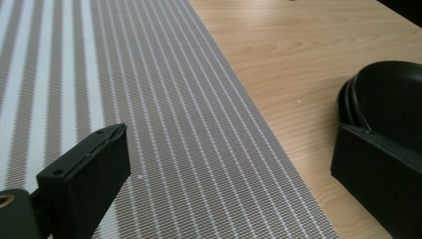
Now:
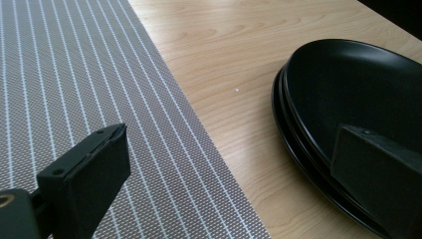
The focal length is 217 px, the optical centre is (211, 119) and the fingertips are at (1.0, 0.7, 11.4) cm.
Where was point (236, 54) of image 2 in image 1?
[296, 69]
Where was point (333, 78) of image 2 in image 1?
[395, 97]
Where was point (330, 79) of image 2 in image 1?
[392, 98]
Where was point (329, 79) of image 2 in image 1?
[391, 98]
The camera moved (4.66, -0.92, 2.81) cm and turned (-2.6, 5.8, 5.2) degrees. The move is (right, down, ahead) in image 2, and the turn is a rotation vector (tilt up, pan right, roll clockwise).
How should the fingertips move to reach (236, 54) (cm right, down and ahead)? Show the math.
Match in image 1: (296, 69)
Lens distortion: small
Corrected for the turn = (296, 69) rotated by (2.6, -5.8, -5.2) degrees = (267, 54)
Parallax in x = 267 - 236 = 31 px
Pixels from centre = 267 - 211 = 56 px
Depth = (focal length * move right - pixels from centre * move ahead) / parallax = (217 * 4.66 - 56 * 2.81) / 31 = (1011.22 - 157.36) / 31 = 853.86 / 31 = 27.5 cm
Right of the camera = (x - centre x) * depth / focal length = (236 - 211) * 27.5 / 217 = 3.2 cm
Down from the camera = (y - centre y) * depth / focal length = (54 - 119) * 27.5 / 217 = -8.2 cm
From the fingertips = (right, down, depth) - fingertips = (3.2, -8.2, 27.5) - (1.0, 0.7, 11.4) = (2.2, -8.9, 16.1) cm
Between the fingers? no
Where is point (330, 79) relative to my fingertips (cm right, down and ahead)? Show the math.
Match in image 1: (392, 98)
Lens distortion: small
Corrected for the turn = (392, 98) rotated by (2.6, -5.8, -5.2) degrees = (356, 76)
Parallax in x = 356 - 330 = 26 px
Pixels from centre = 356 - 211 = 145 px
Depth = (focal length * move right - pixels from centre * move ahead) / parallax = (217 * 4.66 - 145 * 2.81) / 26 = (1011.22 - 407.45) / 26 = 603.77 / 26 = 23.2 cm
Right of the camera: about 12.9 cm
Down from the camera: about -4.4 cm
From the fingertips = (right, down, depth) - fingertips = (12.9, -4.4, 23.2) - (1.0, 0.7, 11.4) = (11.9, -5.1, 11.8) cm
Between the fingers? no
